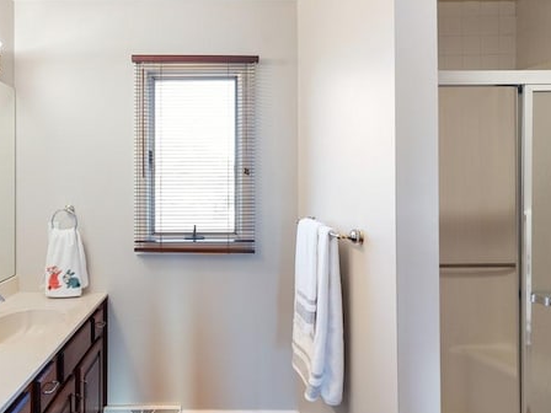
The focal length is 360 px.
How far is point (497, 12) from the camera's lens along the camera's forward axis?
7.22ft

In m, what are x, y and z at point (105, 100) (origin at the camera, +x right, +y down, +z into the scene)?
(-0.98, -0.61, 2.03)

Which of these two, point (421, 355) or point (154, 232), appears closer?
point (421, 355)

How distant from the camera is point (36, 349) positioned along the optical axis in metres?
1.28

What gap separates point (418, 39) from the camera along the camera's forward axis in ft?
3.40

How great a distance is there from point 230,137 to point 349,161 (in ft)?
3.09

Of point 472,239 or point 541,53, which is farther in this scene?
point 541,53

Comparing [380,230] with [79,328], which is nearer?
[380,230]

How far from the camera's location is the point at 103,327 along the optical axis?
1.99 metres

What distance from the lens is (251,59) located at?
205 centimetres

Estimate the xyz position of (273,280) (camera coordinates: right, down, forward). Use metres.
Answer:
(-0.01, 0.44, 2.14)

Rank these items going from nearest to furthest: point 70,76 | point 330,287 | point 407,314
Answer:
point 407,314
point 330,287
point 70,76

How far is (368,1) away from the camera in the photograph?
3.88ft

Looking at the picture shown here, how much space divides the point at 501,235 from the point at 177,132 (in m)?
1.67

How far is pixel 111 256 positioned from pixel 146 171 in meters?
0.53

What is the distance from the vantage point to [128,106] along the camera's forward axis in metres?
2.05

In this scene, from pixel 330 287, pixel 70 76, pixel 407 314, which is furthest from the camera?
pixel 70 76

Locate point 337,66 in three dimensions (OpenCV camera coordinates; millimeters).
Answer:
(253, -573, 1492)

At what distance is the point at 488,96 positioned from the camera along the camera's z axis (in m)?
1.46

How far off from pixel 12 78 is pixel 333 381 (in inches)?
89.4

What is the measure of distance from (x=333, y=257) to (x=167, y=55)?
149 cm

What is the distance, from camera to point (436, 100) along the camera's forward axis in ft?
3.45

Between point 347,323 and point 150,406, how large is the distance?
1.40m
